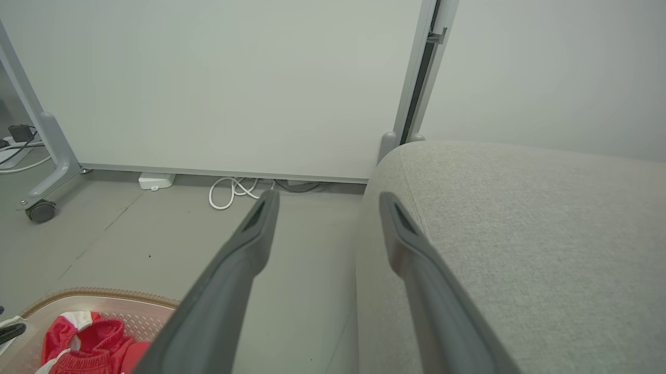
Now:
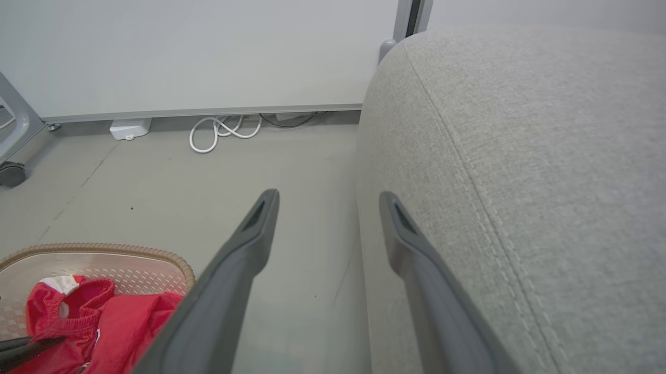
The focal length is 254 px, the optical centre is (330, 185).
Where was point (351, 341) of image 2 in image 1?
out of view
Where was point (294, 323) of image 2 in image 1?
out of view
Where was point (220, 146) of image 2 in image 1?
[235, 205]
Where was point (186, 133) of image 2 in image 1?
[206, 189]
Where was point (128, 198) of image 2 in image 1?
[144, 245]
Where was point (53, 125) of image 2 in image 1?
[85, 169]
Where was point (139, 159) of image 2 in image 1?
[159, 209]
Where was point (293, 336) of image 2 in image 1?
out of view
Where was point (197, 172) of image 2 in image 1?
[210, 227]
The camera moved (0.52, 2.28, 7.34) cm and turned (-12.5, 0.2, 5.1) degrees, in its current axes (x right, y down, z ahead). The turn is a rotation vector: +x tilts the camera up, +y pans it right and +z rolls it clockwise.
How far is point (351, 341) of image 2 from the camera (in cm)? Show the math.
Same point in image 1: out of view, so can't triangulate
Depth ≈ 38.1 cm
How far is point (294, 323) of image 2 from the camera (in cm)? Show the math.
Same point in image 1: out of view, so can't triangulate
Depth ≈ 39.7 cm
